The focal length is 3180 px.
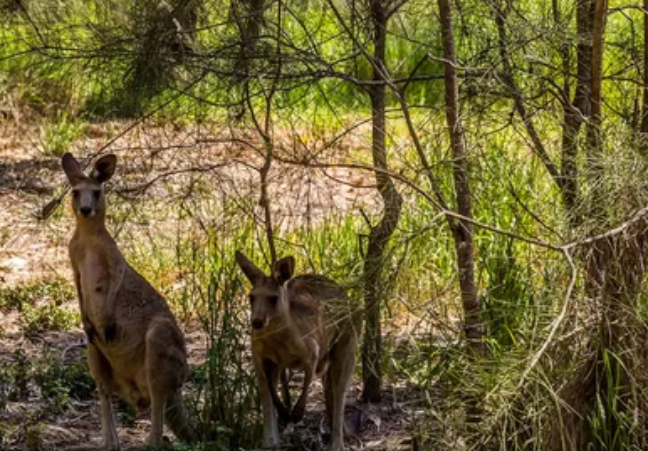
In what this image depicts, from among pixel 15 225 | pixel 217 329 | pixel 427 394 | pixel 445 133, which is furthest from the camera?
pixel 15 225

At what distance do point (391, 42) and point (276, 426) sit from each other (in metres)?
12.5

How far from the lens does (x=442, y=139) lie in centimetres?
1513

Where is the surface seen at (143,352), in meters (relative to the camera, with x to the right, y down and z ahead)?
(-0.93, 0.66, 16.44)

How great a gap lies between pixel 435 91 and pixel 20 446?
49.2ft

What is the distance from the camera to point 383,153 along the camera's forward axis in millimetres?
14547

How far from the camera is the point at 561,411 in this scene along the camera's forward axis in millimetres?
12241

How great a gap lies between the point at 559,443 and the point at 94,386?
7.04 meters

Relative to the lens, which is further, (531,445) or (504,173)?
(504,173)

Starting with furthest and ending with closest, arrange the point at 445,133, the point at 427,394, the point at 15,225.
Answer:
the point at 15,225 > the point at 445,133 > the point at 427,394

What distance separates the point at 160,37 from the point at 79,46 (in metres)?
0.57

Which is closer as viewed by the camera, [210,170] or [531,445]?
[531,445]

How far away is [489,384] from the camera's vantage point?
39.0ft

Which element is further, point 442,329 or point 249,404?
point 249,404

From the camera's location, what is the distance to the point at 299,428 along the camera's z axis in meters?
17.3

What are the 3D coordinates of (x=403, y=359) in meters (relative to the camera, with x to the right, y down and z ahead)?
(0.46, 0.78, 18.44)

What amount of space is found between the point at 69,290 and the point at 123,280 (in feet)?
21.6

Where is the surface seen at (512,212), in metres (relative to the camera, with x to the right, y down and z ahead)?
(0.85, -0.06, 14.36)

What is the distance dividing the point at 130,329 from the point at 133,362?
18 centimetres

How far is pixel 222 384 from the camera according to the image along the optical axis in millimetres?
16478

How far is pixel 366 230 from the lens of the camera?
65.1 feet

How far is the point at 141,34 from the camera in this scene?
1576cm

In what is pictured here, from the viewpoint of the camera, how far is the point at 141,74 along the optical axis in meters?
15.6
